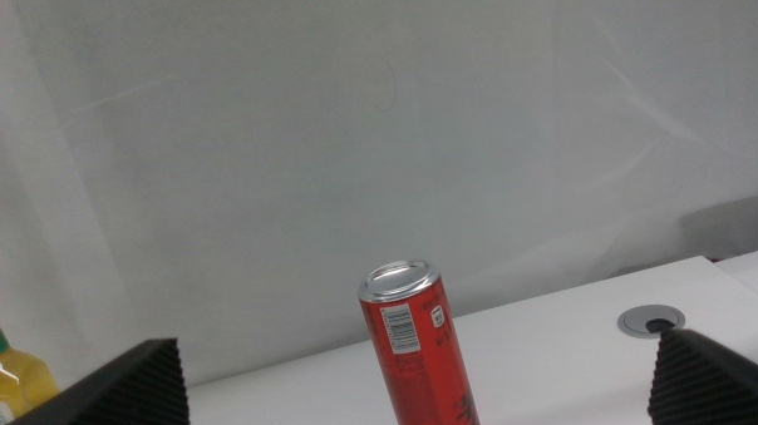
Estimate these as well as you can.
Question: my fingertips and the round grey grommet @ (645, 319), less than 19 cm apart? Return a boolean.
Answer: False

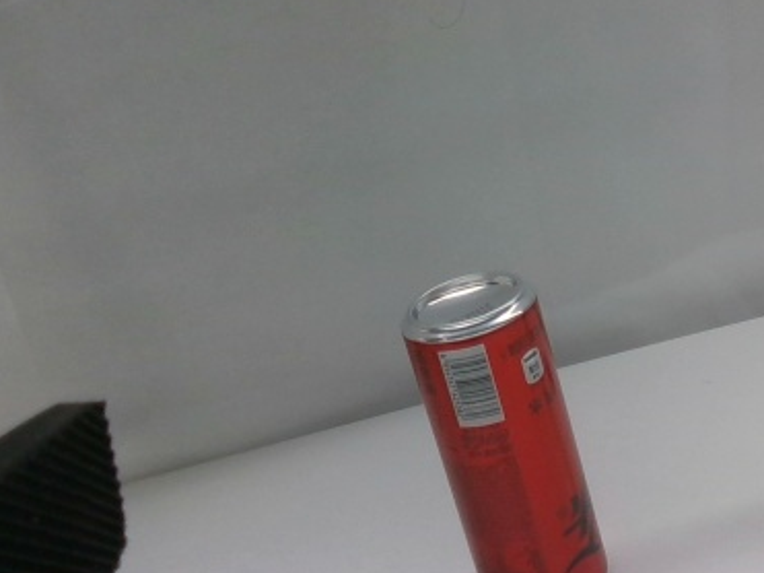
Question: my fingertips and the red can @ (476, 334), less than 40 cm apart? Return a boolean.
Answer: True

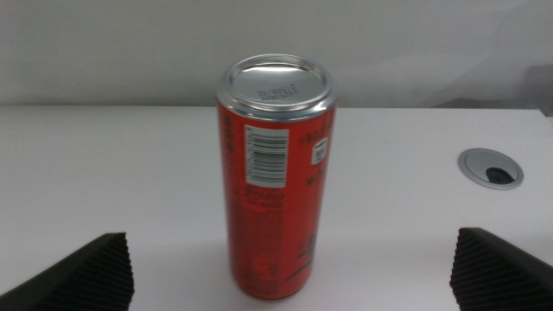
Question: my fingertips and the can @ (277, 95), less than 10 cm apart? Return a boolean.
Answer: True

